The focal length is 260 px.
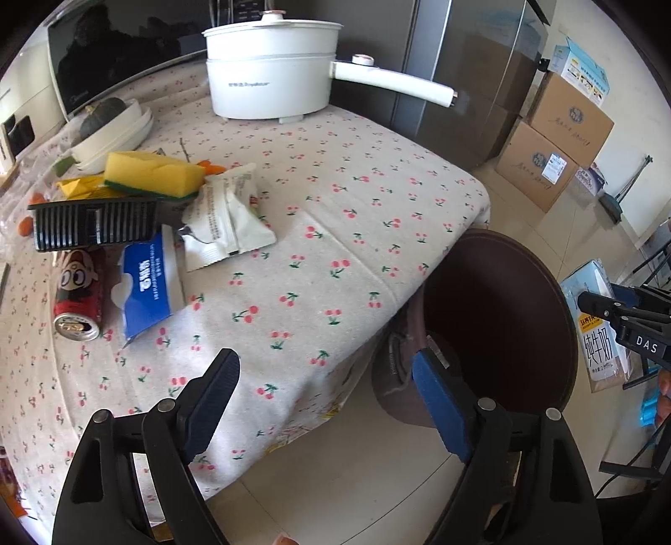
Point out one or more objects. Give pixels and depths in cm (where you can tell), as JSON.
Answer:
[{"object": "yellow sponge", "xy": [151, 174], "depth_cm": 15.3}, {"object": "long handle", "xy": [398, 81], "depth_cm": 30.5}, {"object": "red drink can", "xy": [78, 300]}, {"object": "crumpled white snack wrapper", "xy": [229, 218], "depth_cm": 18.4}, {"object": "counter", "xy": [336, 260], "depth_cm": 20.0}, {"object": "blue-and-white tissue packet", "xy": [147, 285], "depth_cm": 15.7}]

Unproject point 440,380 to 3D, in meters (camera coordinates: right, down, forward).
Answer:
(0.042, 0.036, 0.084)

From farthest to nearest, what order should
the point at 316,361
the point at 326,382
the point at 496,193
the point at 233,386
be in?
the point at 496,193
the point at 326,382
the point at 316,361
the point at 233,386

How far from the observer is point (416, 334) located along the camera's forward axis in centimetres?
21.3

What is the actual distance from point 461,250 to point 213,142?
0.373 m

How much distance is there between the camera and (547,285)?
0.865ft

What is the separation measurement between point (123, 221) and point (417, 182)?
293 mm

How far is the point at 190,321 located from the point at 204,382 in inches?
4.09

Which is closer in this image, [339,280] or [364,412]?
[339,280]

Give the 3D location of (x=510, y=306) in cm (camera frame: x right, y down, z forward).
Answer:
(27.6, 3.5, 31.9)

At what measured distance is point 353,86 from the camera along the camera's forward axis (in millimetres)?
462

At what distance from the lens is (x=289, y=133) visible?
32.6cm

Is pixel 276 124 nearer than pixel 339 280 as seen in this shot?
No

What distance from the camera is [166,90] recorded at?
34.5cm

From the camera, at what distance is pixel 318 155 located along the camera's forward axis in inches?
11.48

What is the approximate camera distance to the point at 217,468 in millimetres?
139

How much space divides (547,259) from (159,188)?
42.13 inches

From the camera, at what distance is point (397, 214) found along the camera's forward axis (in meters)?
0.239
